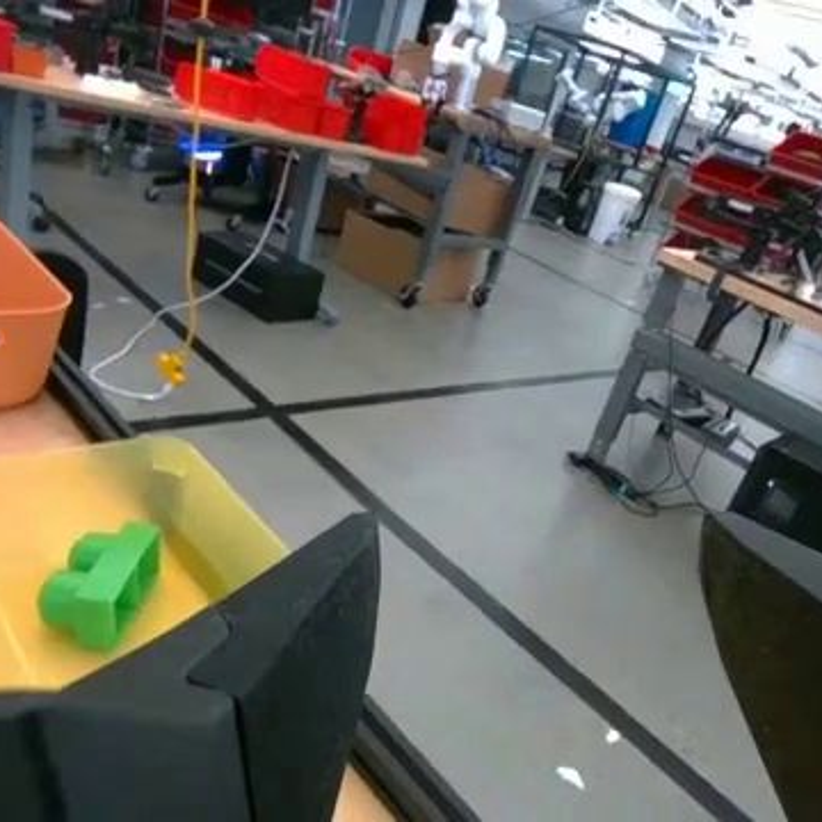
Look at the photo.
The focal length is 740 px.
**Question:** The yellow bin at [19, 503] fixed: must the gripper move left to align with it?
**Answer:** Yes

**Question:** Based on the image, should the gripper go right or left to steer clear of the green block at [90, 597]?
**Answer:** right

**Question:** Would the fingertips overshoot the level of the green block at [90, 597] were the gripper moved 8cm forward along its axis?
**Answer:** No

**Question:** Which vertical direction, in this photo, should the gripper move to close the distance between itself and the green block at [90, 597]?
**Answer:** down

